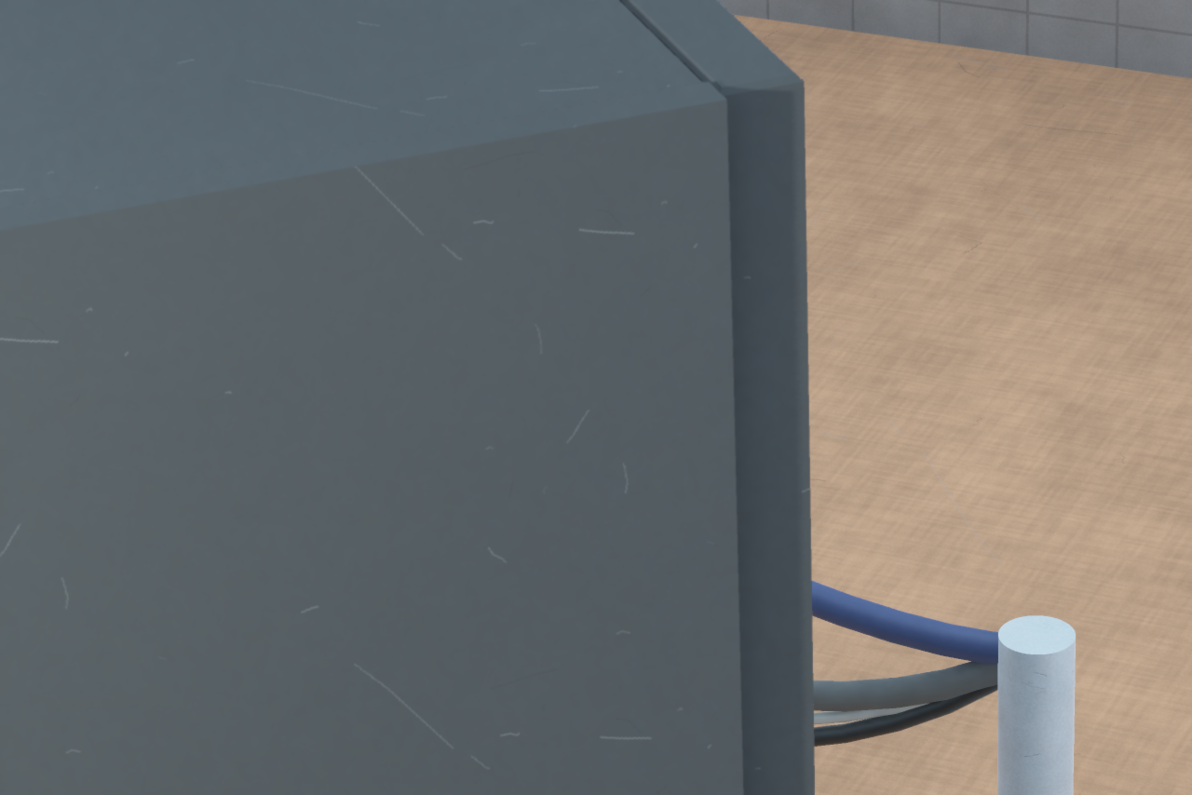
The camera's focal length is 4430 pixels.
Operator: How far off is point (1176, 287) from whoever took this picture? A rough figure will do.
Robot: 1719 mm from the camera.
Operator: What is the depth value of point (735, 6)? A rough figure will do.
Robot: 1980 mm.
Operator: How far back is point (946, 356) relative to point (203, 357), as seen by the camera? A rough figure will do.
Robot: Close to 1022 mm.
Operator: How much distance lies between point (735, 6) and point (946, 356), point to point? A rough figure will do.
Robot: Close to 353 mm.
Operator: Point (771, 323) and point (1176, 287): distance? A rough figure will do.
Robot: Just about 1049 mm.
Operator: From the camera's point of view, which is nearer: point (843, 739) or point (6, 111)?
Robot: The nearer one is point (6, 111).
Operator: does the camera sit more than 2000 mm from point (771, 323)
(yes/no)
Robot: No
